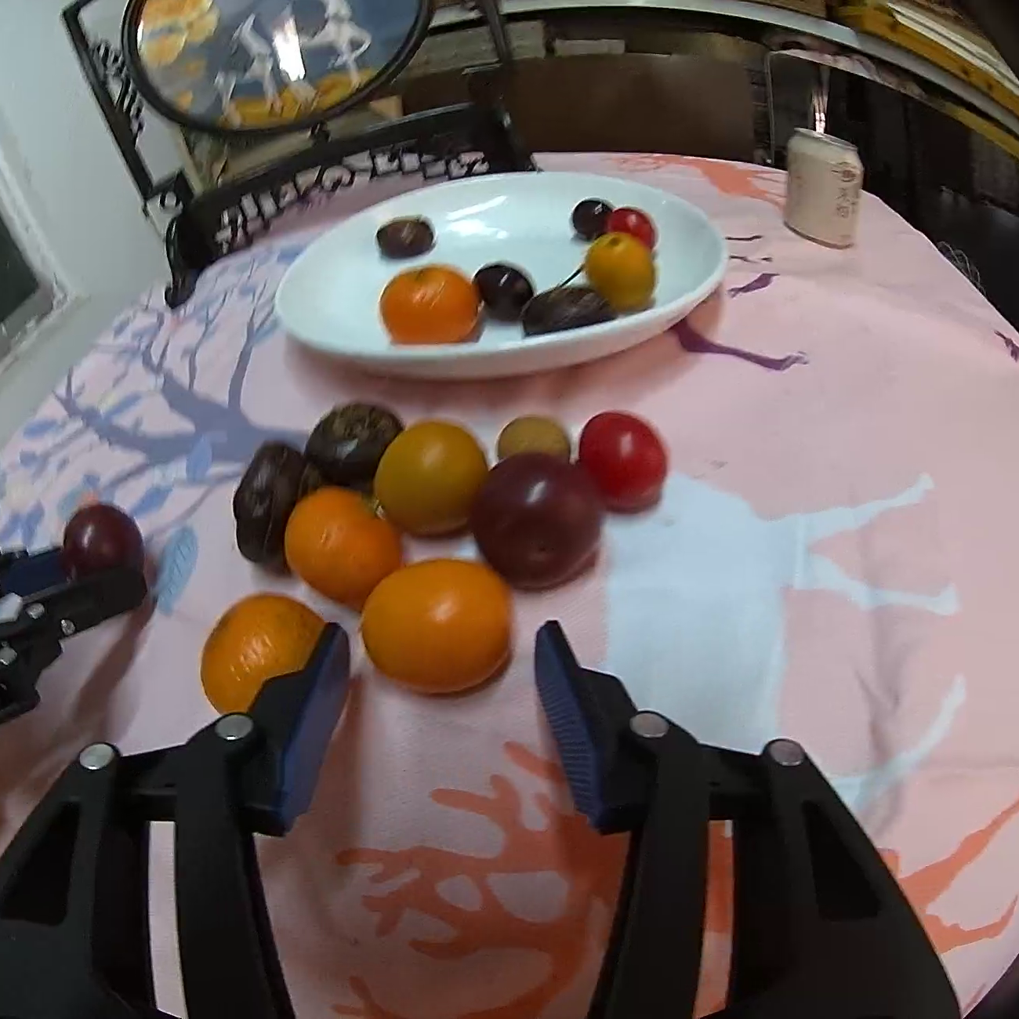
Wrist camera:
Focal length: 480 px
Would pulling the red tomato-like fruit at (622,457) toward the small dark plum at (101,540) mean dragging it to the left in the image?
Yes.
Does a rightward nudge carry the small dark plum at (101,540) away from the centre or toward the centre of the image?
Toward the centre.
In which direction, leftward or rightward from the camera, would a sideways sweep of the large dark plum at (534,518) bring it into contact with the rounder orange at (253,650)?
Leftward.
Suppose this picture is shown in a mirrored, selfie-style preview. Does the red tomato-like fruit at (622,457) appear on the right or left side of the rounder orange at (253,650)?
Left.
